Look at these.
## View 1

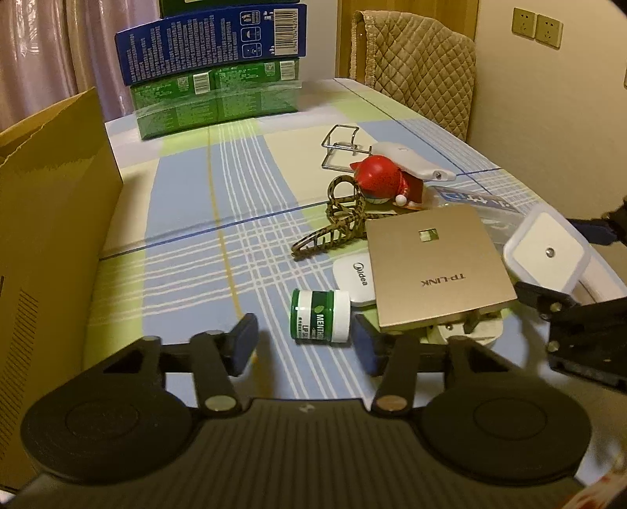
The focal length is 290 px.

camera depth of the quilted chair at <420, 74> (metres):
0.625
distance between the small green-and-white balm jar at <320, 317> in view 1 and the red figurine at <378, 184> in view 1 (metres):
0.142
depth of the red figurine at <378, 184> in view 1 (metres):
0.248
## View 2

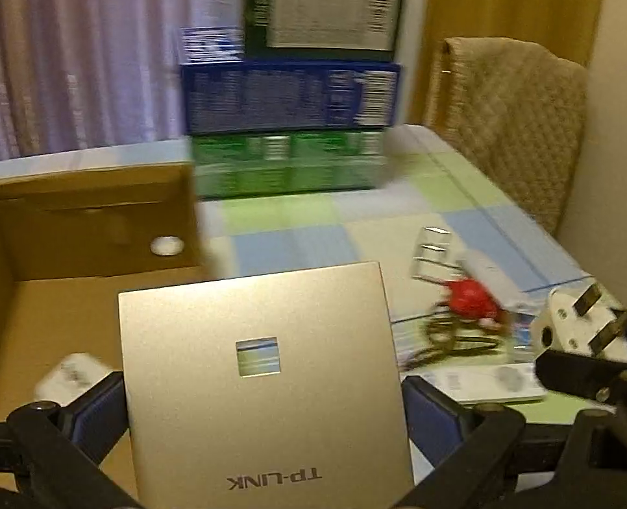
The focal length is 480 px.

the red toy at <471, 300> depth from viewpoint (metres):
0.475
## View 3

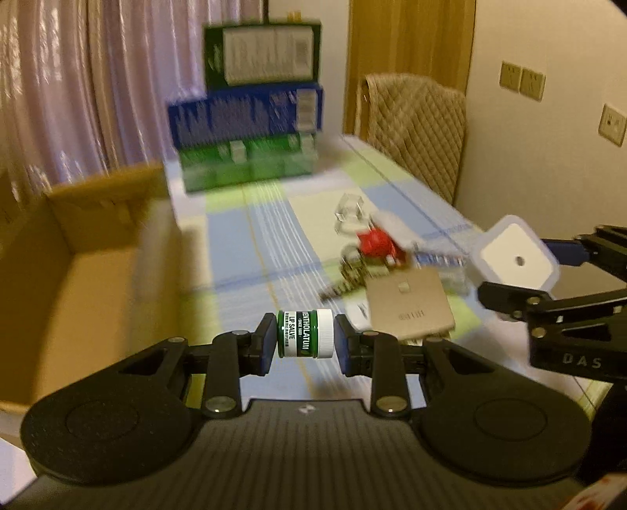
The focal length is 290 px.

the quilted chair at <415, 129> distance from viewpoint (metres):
0.786
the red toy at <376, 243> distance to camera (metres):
0.377
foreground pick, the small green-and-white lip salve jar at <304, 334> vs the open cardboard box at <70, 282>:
small green-and-white lip salve jar
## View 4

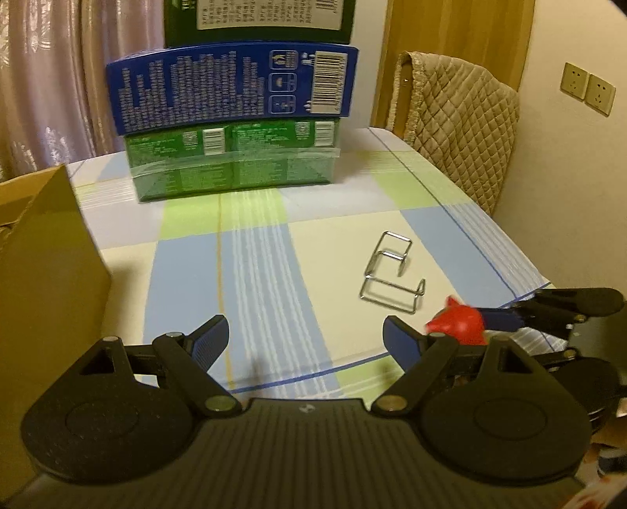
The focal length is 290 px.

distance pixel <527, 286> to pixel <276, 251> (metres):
0.298
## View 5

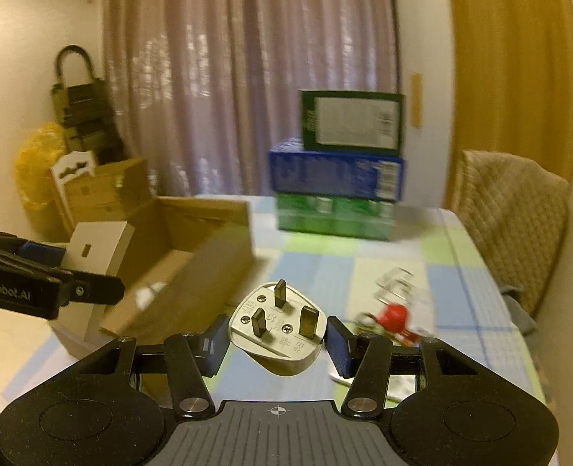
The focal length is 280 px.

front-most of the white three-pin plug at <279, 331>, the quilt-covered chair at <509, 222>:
white three-pin plug
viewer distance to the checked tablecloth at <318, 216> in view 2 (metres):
0.630
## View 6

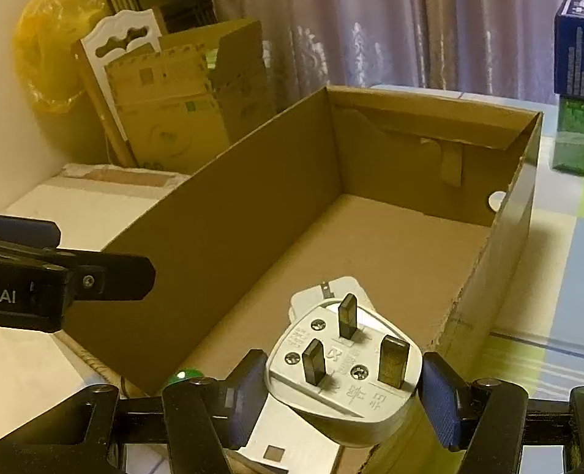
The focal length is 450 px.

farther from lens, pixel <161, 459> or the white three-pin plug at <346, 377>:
pixel <161, 459>
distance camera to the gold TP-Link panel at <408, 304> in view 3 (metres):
0.297
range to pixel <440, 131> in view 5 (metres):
0.744
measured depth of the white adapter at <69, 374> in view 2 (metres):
0.347
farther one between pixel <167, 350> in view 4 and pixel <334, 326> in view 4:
pixel <334, 326> in view 4
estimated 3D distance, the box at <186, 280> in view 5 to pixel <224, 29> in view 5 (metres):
1.570
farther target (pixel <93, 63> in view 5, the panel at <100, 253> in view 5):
pixel <93, 63> in view 5
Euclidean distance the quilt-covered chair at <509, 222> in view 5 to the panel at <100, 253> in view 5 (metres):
0.900
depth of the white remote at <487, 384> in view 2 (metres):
0.415
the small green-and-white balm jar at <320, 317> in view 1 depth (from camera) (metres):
0.157
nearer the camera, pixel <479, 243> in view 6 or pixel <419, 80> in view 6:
pixel <479, 243> in view 6
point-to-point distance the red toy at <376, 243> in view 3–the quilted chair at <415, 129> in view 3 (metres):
0.587
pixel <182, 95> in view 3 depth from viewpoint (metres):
0.445
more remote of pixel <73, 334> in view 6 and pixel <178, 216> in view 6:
pixel <178, 216> in view 6
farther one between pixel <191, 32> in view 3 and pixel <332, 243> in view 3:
pixel <191, 32> in view 3
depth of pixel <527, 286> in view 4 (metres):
0.278
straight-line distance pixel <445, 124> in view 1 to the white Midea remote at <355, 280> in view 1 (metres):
0.771
